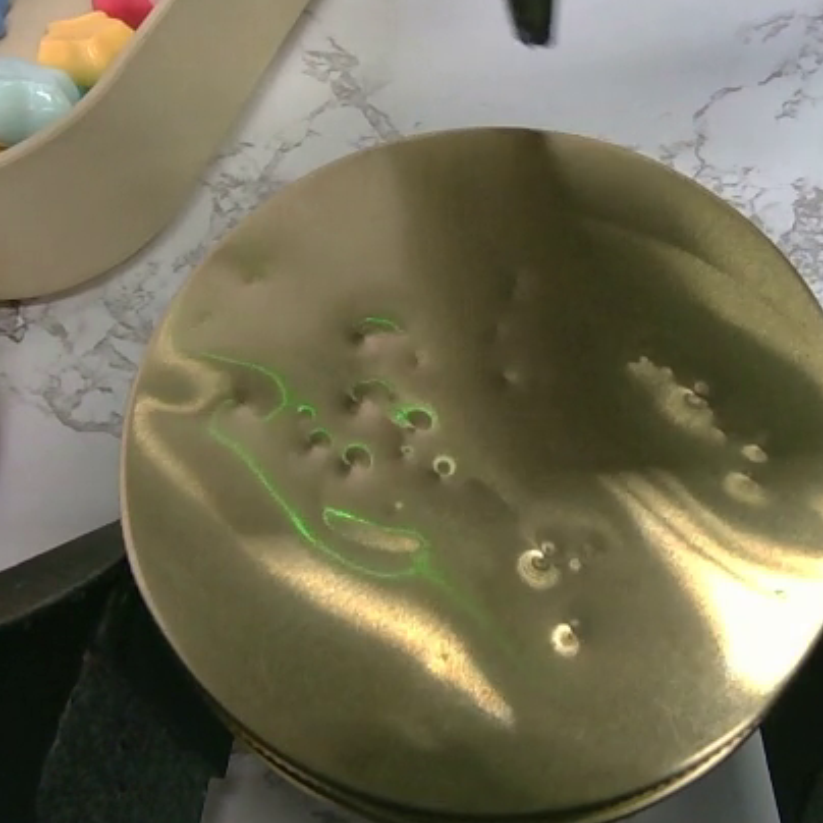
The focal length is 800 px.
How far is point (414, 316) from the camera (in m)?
0.092
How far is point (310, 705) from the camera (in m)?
0.072
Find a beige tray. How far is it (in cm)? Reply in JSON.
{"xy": [33, 221], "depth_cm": 14.8}
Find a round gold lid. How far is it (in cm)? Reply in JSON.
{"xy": [494, 459], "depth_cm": 8.4}
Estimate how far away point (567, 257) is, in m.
0.096
